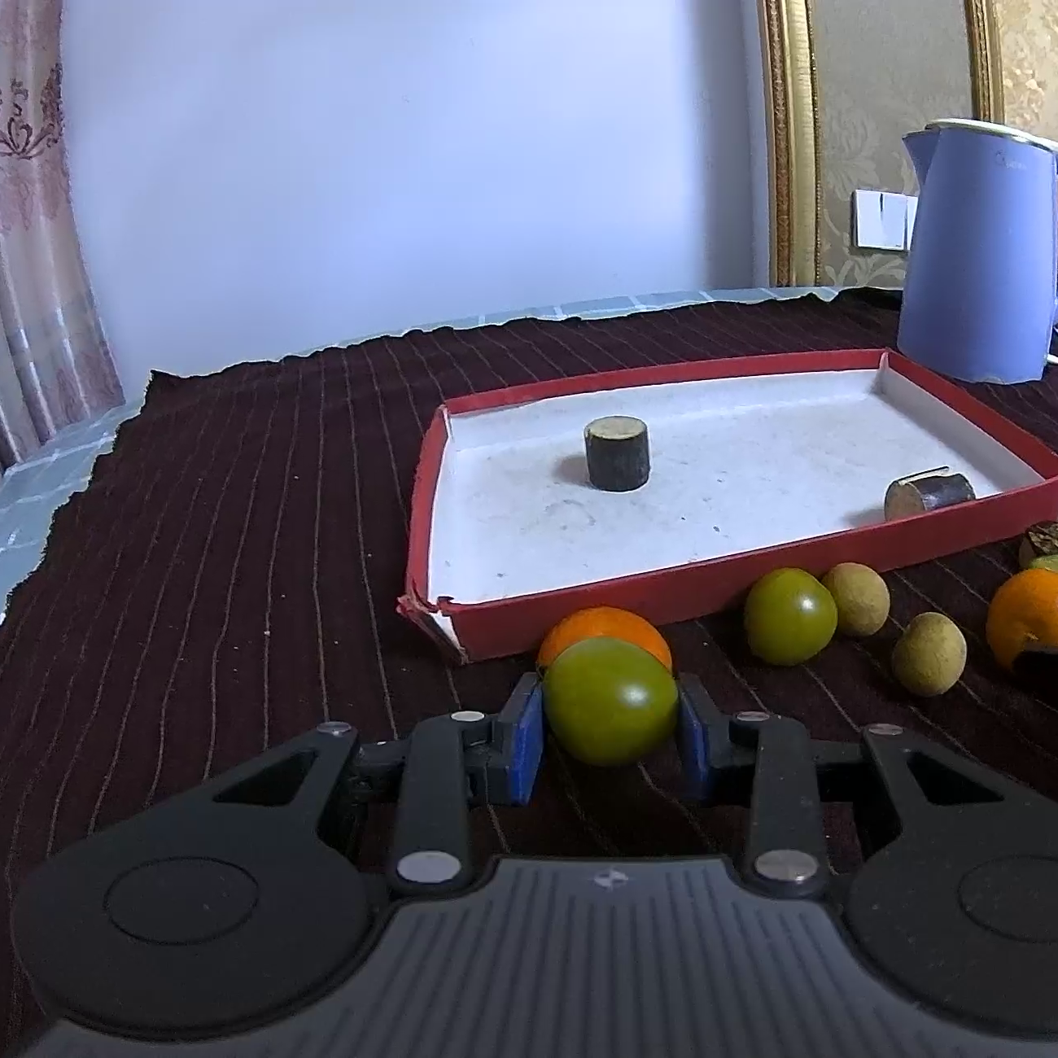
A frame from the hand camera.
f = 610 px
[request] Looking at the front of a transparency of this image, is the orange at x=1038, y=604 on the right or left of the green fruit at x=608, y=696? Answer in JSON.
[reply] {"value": "right"}
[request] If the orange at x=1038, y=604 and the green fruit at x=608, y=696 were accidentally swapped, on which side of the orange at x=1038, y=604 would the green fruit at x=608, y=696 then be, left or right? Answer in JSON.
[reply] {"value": "right"}
